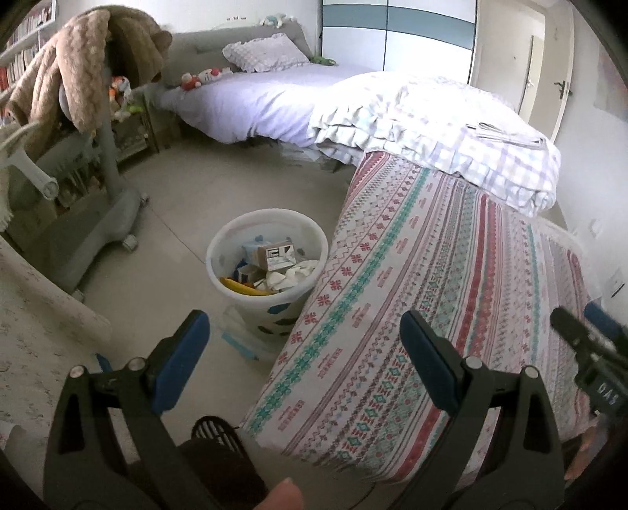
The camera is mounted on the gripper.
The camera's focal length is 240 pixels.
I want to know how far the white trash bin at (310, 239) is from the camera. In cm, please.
Roughly 40.6 cm.

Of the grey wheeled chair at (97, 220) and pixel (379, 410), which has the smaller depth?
Pixel (379, 410) is nearer the lens.

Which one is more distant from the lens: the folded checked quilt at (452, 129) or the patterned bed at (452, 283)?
The folded checked quilt is the more distant one.

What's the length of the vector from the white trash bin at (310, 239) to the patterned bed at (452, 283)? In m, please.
Roughly 0.239 m in a straight line.

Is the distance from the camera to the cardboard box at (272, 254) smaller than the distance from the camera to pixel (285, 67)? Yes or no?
Yes.

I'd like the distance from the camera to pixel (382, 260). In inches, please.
13.1 in, roughly.

